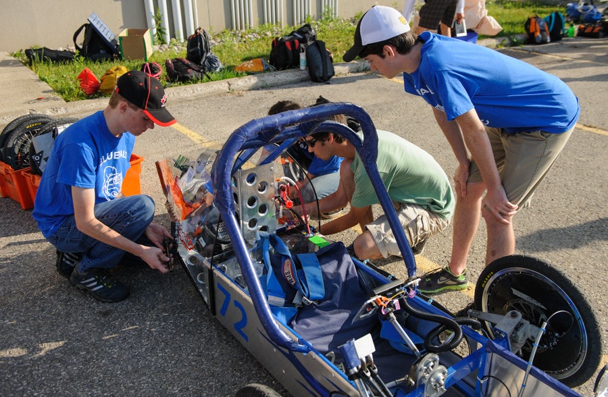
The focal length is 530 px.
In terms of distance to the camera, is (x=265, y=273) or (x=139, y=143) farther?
(x=139, y=143)

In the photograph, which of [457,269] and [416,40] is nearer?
[416,40]

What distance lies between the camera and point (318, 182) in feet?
13.9

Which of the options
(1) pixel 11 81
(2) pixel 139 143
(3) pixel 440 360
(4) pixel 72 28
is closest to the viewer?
(3) pixel 440 360

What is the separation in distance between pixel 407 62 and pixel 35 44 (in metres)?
7.88

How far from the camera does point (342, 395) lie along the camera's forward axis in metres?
2.19

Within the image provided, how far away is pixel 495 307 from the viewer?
2787mm

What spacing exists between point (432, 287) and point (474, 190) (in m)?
0.71

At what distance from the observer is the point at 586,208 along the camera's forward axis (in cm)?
447

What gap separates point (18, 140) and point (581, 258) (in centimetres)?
447

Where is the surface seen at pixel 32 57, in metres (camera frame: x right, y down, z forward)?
(-4.17, -2.17, 8.08)

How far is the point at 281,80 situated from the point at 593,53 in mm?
6065

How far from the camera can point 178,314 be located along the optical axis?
10.7ft

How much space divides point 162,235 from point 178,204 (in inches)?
9.2

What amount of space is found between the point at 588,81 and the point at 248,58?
5.29 metres

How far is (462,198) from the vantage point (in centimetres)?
329

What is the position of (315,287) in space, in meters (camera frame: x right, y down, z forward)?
(0.06, 0.48, 2.82)

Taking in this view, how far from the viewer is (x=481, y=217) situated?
4387mm

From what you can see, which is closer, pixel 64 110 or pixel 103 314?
pixel 103 314

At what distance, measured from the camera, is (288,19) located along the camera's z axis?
36.0ft

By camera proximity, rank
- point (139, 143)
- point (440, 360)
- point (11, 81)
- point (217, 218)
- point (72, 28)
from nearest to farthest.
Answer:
point (440, 360) < point (217, 218) < point (139, 143) < point (11, 81) < point (72, 28)

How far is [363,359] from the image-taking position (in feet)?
6.61

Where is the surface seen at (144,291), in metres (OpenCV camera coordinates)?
(-1.05, 0.61, 3.48)
